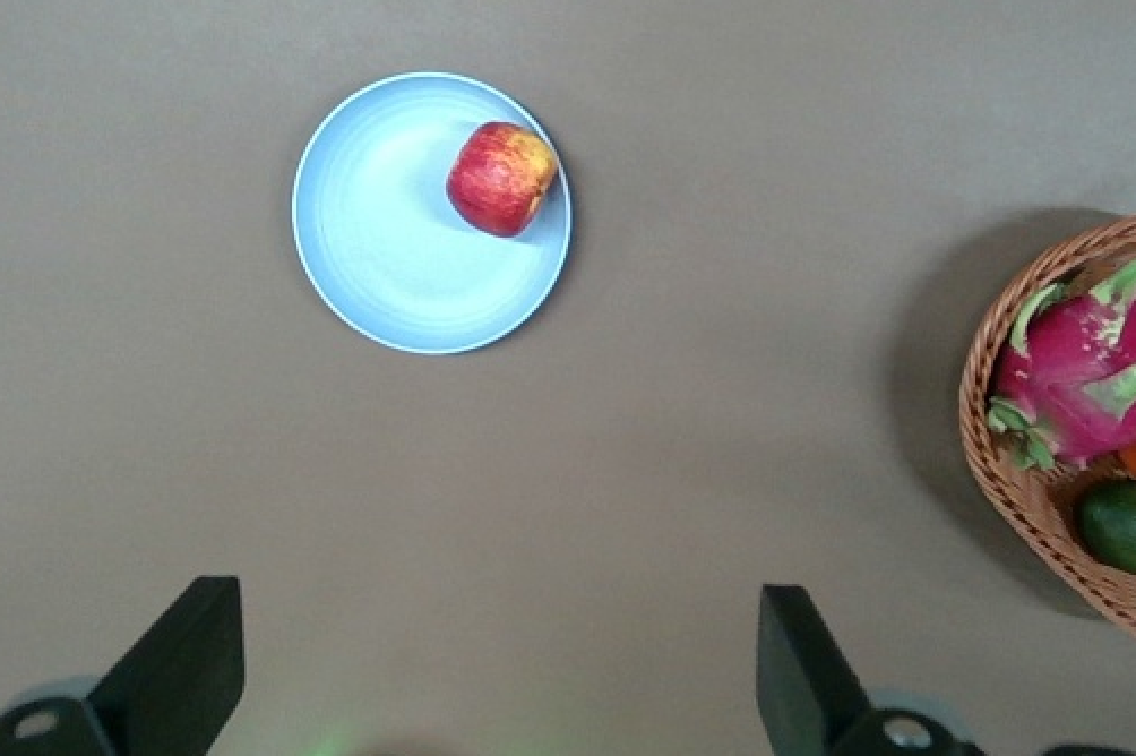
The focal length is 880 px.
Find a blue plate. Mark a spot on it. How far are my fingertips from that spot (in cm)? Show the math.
Where the fingertips would meet: pixel (501, 635), depth ≈ 16.4 cm
Blue plate: pixel (394, 236), depth ≈ 64.3 cm
Ahead = object depth - fingertip depth = 64.3 - 16.4 = 47.9 cm
Right of the fingertips ≈ -10.8 cm
Down from the fingertips ≈ -11.1 cm
Straight-line distance = √(ahead² + right² + down²) = √(47.9² + (-10.8)² + (-11.1)²) = 50.3 cm
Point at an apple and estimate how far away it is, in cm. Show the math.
Location: (501, 179)
Edge pixels: (473, 226), (531, 129)
Apparent size = √((531 - 473)² + (226 - 129)²) = 113 px
Actual size ≈ 7.4 cm
Distance from the camera = focal length × actual size / apparent size = 880 × 7.4 / 113 = 57.6 cm
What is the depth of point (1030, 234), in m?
0.63
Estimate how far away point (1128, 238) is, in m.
0.55
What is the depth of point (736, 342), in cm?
65.2
